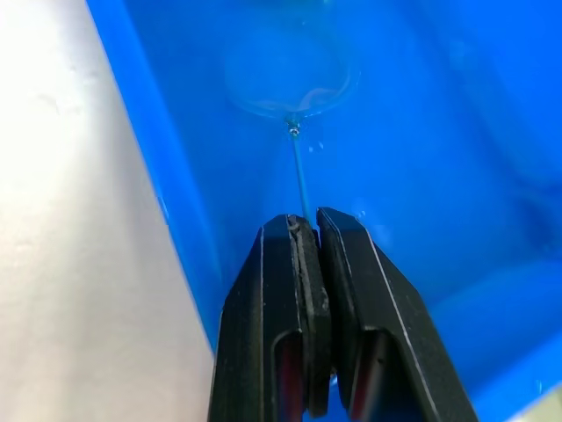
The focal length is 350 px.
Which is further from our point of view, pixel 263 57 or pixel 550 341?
pixel 263 57

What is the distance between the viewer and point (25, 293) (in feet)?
0.489

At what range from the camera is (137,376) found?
146mm

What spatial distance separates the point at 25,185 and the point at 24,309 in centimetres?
5.8

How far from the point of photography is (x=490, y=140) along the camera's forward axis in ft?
0.596

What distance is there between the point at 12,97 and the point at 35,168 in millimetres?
42

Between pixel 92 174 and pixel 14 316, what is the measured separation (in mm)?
70

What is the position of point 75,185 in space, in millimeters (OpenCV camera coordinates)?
(-100, -11, 167)

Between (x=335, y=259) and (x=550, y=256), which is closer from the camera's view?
(x=335, y=259)

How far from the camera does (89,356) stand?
145 millimetres

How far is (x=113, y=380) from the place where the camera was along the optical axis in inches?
5.67

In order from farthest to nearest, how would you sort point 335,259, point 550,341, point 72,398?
point 72,398
point 550,341
point 335,259

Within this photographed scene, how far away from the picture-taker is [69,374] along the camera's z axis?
0.142 m

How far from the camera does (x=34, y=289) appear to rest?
15.0 cm

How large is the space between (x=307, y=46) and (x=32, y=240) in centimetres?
15.9

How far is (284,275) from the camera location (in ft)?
0.211

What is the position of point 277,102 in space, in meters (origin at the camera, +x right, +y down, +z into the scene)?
(-0.001, -0.048, 0.156)
